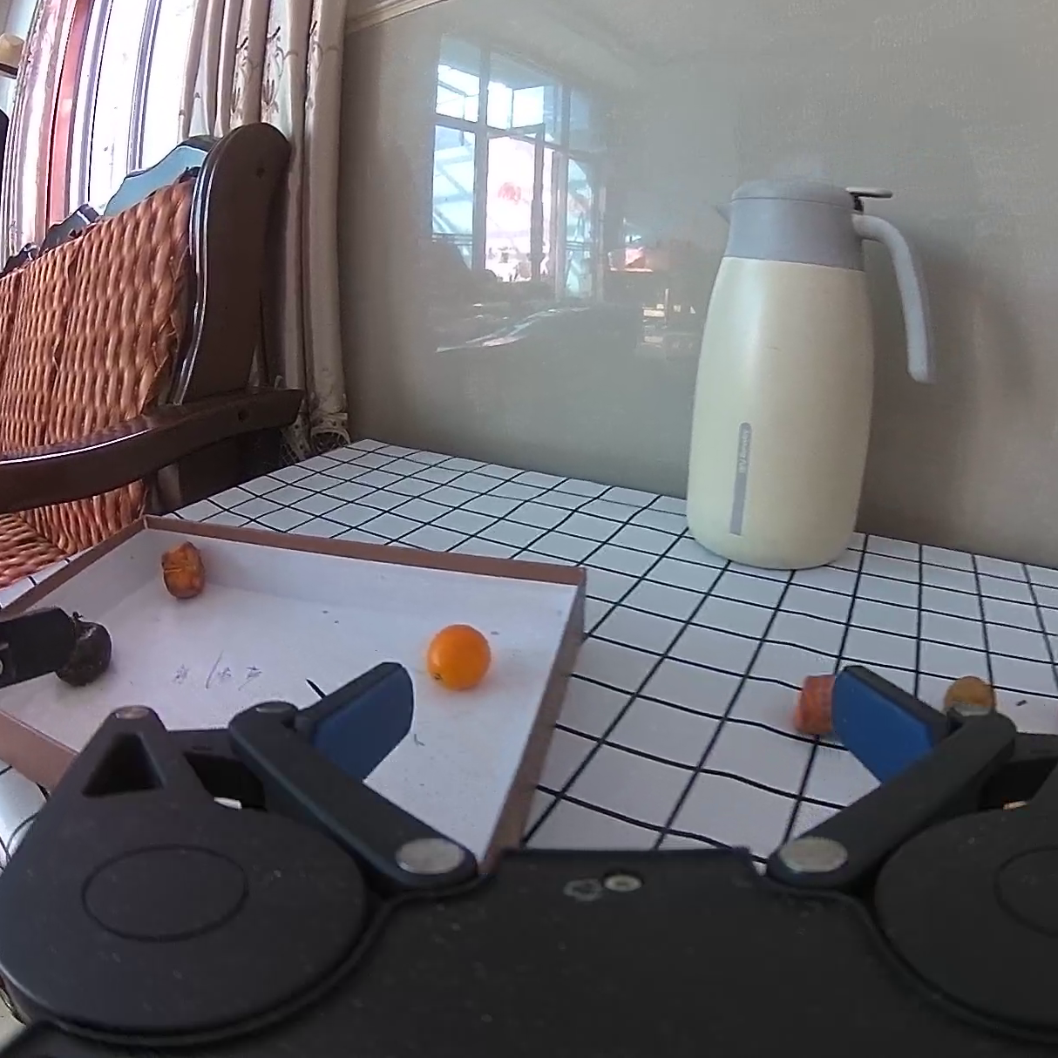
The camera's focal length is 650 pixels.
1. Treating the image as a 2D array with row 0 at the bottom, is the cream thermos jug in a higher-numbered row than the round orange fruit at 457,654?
Yes
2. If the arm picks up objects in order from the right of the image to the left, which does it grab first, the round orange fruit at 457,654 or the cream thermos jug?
The cream thermos jug
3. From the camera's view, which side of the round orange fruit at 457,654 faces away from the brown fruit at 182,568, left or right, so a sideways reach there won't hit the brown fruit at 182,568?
Right
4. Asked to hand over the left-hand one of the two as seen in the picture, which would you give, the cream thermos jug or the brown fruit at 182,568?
The brown fruit
